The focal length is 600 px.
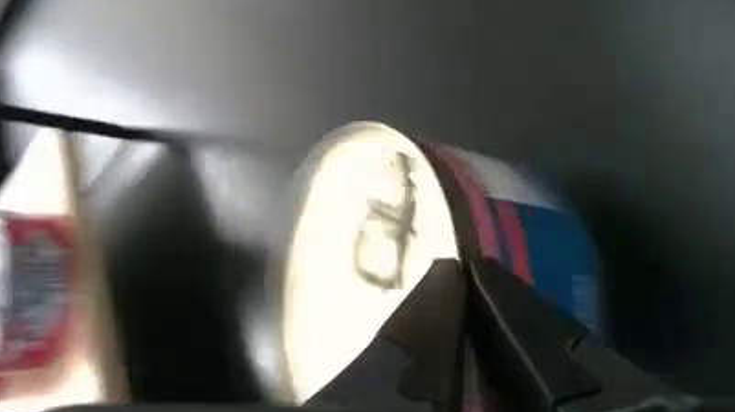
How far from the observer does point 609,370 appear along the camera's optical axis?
2.52 inches

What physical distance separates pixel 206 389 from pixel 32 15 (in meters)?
0.392

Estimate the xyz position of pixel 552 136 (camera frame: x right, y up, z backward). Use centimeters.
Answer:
(5.9, 2.2, -18.5)

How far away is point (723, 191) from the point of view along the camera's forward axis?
0.149 metres

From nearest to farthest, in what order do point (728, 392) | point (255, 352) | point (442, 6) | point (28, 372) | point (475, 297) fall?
1. point (475, 297)
2. point (728, 392)
3. point (442, 6)
4. point (255, 352)
5. point (28, 372)

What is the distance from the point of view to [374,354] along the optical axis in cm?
7.0

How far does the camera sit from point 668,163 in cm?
16.0

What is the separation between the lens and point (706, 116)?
0.503 ft

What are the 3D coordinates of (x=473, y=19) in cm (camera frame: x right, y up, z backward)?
(3.8, 6.7, -20.9)

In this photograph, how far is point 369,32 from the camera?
0.244m

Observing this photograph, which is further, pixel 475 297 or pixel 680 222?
pixel 680 222

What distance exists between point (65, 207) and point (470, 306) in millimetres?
300

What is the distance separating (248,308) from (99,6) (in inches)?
10.68

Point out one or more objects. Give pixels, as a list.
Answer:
- pale lid (356, 246)

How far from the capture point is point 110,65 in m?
0.407

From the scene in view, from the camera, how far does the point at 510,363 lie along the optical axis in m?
0.074

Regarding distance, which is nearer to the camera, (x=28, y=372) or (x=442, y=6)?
(x=442, y=6)

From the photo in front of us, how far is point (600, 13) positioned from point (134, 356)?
306mm
